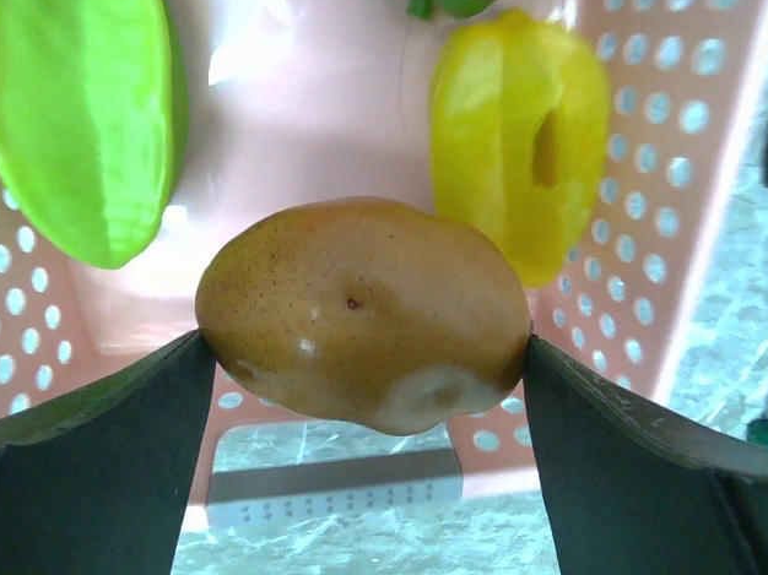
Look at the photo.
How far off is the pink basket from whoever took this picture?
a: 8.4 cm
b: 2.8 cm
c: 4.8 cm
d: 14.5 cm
d

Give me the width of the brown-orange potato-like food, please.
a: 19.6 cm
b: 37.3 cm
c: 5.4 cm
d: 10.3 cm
c

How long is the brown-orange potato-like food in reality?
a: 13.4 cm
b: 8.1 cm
b

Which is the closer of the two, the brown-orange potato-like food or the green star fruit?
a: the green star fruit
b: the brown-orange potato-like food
b

